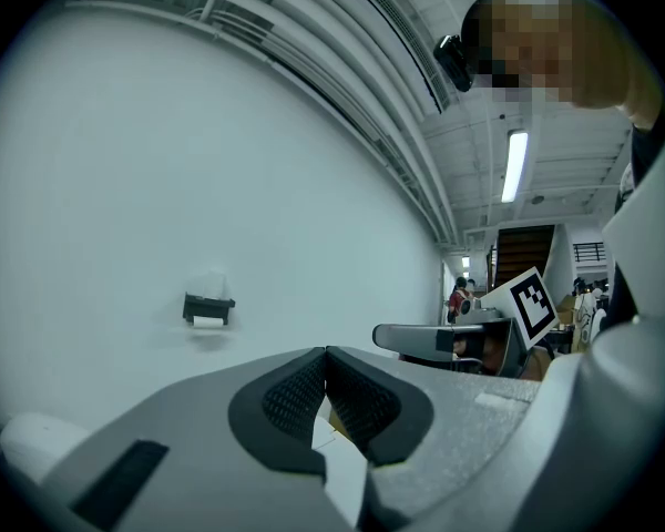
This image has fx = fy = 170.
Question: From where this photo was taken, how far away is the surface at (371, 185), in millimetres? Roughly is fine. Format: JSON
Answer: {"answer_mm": 1564}

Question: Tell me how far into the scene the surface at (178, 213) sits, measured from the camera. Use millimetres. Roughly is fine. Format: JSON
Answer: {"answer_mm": 484}

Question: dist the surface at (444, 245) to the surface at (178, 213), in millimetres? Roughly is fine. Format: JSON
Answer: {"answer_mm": 4698}

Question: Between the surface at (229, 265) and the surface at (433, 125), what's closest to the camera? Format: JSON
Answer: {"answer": "surface at (229, 265)"}

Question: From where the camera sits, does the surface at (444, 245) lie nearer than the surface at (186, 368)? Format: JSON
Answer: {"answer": false}

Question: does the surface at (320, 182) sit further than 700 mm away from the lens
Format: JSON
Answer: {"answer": true}

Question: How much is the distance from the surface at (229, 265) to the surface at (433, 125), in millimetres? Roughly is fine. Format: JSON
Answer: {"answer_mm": 2331}

